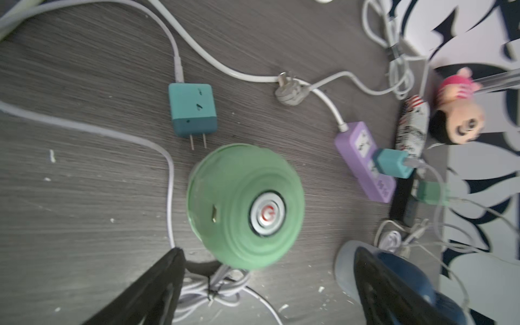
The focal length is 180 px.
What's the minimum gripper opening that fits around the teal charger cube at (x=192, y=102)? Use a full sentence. The real width of the teal charger cube at (x=192, y=102) is roughly 4 cm.
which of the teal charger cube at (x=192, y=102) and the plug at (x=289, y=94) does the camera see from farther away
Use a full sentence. Between the teal charger cube at (x=192, y=102) and the plug at (x=289, y=94), the one lying at greater depth is the plug.
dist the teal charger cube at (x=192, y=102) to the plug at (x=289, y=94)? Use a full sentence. The distance of the teal charger cube at (x=192, y=102) from the plug at (x=289, y=94) is about 12 cm.
